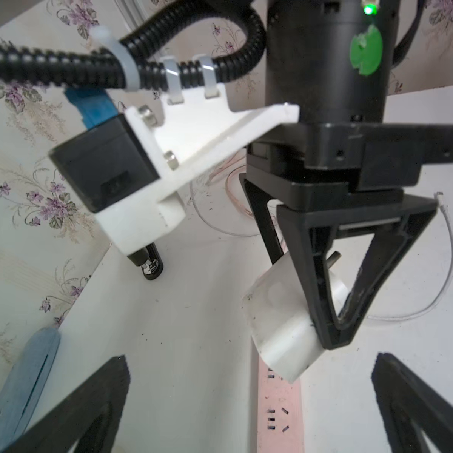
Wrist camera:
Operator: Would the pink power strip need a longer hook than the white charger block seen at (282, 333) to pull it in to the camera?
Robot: Yes.
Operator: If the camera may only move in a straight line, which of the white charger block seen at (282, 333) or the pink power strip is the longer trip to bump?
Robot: The pink power strip.
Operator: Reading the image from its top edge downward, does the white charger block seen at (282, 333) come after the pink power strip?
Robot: No.
